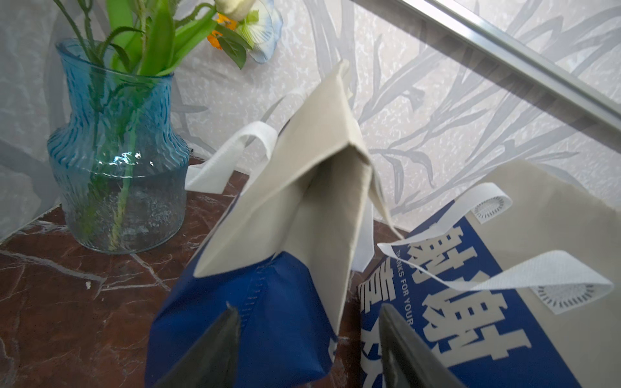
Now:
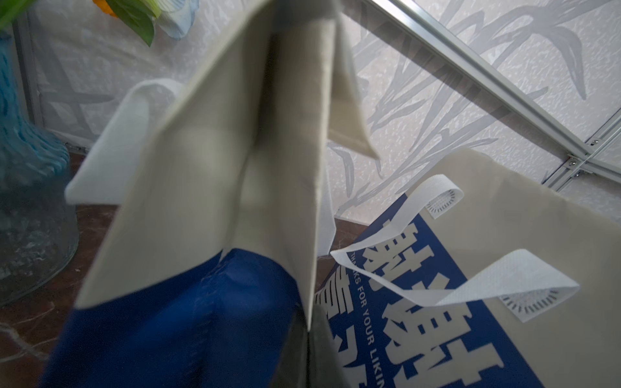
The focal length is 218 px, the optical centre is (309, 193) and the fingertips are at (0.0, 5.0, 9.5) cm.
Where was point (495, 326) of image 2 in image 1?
[528, 316]
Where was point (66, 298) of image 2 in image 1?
[178, 253]
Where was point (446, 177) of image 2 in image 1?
[496, 186]
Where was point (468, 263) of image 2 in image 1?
[508, 262]
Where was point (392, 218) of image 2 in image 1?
[438, 220]
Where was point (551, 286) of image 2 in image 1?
[583, 282]
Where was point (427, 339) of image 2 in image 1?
[463, 324]
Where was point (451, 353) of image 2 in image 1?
[484, 335]
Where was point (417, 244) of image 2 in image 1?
[461, 245]
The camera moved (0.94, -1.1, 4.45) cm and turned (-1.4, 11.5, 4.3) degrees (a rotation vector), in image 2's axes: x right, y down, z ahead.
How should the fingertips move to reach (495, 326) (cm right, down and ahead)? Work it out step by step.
In image 1: (528, 316)
Lens distortion: small
With the camera's turn undone = (528, 316) rotated by (1.4, -11.5, -4.3) degrees = (459, 278)
Parallax in y = 278 - 326 = -48 px
Pixels from centre = 278 - 193 = 85 px
Depth = (focal length * move down - pixels from centre * move ahead) / parallax = (218 * (-1.1) - 85 * 4.45) / (-48) = (-239.8 - 378.25) / (-48) = -618.05 / (-48) = 12.9 cm
Right of the camera ~ 11.1 cm
Down from the camera ~ 7.4 cm
Offset = (right, down, depth) - fingertips = (11.1, 7.4, 12.9) - (0.0, 5.0, 9.5) = (11.1, 2.4, 3.4) cm
Between the fingers? no
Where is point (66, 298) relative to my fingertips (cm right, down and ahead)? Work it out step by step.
In image 1: (178, 253)
Lens distortion: small
With the camera's turn undone = (178, 253) rotated by (1.4, -11.5, -4.3) degrees = (117, 269)
Parallax in x = 117 - 66 = 51 px
Pixels from centre = 117 - 309 = -192 px
Depth = (focal length * move right - pixels from centre * move ahead) / parallax = (218 * 0.94 - (-192) * 4.45) / 51 = (204.92 - (-854.4)) / 51 = 1059.32 / 51 = 20.8 cm
Right of the camera ~ -23.3 cm
Down from the camera ~ 9.5 cm
Offset = (right, down, depth) - fingertips = (-23.3, 9.5, 20.8) - (0.0, 5.0, 9.5) = (-23.3, 4.5, 11.3) cm
Between the fingers? no
